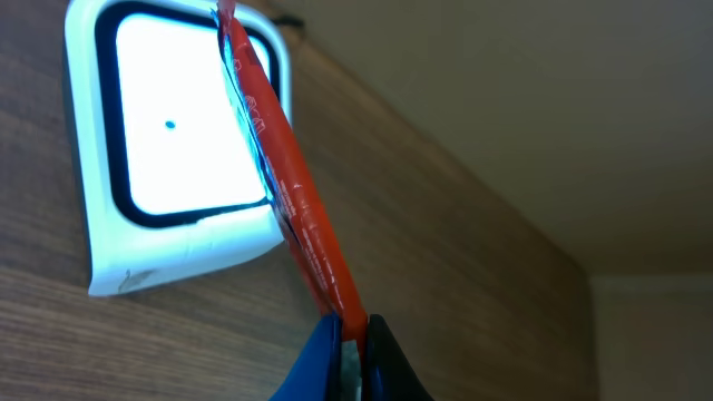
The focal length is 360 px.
- Between pixel x=206, y=59 and pixel x=54, y=29, how much farther out is the latter?
- 1.0 inches
- Quick one: depth of pixel x=696, y=324?
- 21.0 inches
- Now find how far pixel x=520, y=346 is from pixel x=450, y=169.
- 9.2 inches
- depth from camera for pixel x=520, y=346
- 17.2 inches
- Which one is closer to the lens, pixel x=450, y=169 or pixel x=712, y=335, in this image?
- pixel x=450, y=169
- From where this photo was taken, how far away is pixel x=315, y=357?
- 2.7 inches
